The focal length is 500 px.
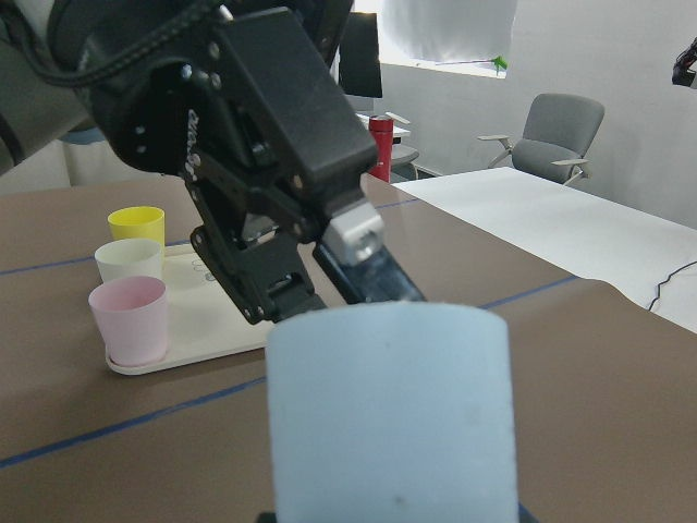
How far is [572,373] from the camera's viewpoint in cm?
57.1

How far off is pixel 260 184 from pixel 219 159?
0.087 feet

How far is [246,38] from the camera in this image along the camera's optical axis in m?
0.187

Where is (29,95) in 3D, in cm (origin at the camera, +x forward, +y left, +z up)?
(25.6, 16.3, 8.4)

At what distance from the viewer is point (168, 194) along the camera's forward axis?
108.5 centimetres

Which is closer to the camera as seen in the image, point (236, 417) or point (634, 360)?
point (236, 417)

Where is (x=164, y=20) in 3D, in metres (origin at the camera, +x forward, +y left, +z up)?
(0.205, 0.075, 0.098)

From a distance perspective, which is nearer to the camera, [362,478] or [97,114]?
[362,478]

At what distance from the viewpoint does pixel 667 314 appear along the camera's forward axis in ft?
2.954

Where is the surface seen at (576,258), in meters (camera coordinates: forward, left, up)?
(1.091, -0.491, 0.002)

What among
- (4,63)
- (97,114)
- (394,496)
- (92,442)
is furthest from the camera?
(92,442)

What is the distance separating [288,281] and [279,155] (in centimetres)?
12.7

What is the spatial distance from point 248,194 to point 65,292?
0.606 metres

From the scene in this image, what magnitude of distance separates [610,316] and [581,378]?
0.161m

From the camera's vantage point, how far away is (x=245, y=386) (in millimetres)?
534

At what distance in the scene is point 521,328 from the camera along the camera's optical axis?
2.139 feet

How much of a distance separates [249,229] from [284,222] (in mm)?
67

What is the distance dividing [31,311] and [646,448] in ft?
2.378

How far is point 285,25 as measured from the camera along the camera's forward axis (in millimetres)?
196

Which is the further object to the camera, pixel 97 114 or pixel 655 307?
pixel 655 307

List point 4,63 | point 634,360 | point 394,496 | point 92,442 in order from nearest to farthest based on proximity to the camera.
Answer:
point 394,496 → point 4,63 → point 92,442 → point 634,360

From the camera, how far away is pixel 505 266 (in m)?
0.812

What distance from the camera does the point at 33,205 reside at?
3.272 feet
